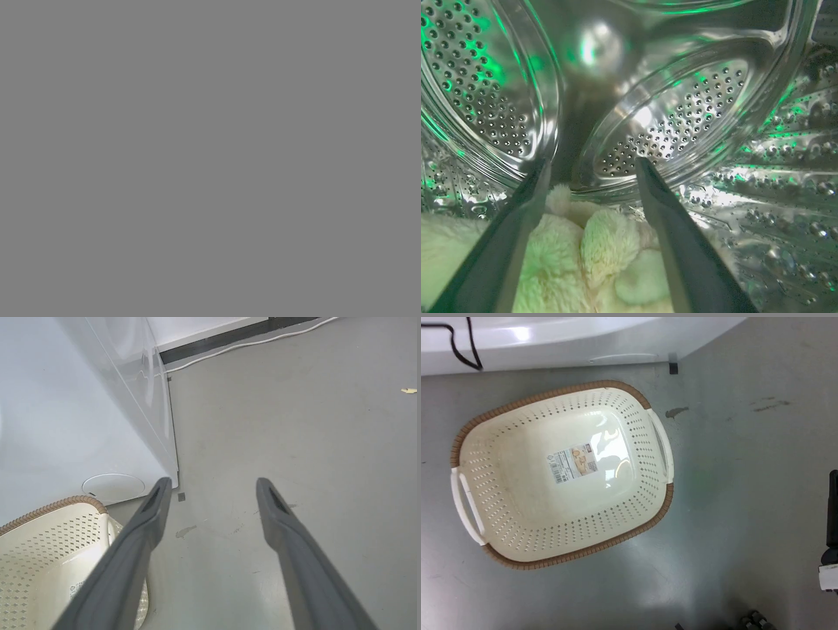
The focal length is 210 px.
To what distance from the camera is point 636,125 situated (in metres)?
0.355

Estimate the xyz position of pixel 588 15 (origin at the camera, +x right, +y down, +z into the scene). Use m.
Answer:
(-0.052, -0.177, 0.255)

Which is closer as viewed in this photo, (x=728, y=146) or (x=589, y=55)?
(x=589, y=55)

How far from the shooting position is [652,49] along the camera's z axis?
0.981 feet

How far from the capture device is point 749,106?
349 mm

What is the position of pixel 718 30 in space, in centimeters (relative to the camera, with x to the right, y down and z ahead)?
(12.1, -17.4, 30.4)

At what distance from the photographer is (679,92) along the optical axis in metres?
0.343

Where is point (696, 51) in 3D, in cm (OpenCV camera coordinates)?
(9.4, -15.1, 31.6)

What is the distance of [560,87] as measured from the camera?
0.288m

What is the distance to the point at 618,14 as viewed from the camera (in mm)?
263

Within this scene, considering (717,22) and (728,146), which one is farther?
(728,146)

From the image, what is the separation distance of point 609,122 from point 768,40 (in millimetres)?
252

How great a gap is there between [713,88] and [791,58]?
0.333 feet

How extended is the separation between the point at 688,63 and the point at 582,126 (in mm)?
186

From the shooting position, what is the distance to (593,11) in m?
0.254

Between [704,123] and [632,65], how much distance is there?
149 millimetres

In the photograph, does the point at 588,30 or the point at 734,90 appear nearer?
the point at 588,30

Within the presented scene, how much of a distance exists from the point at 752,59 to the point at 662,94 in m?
0.136

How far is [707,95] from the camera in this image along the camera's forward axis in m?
0.349

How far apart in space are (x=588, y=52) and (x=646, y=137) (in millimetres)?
160

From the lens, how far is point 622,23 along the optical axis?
0.271 meters
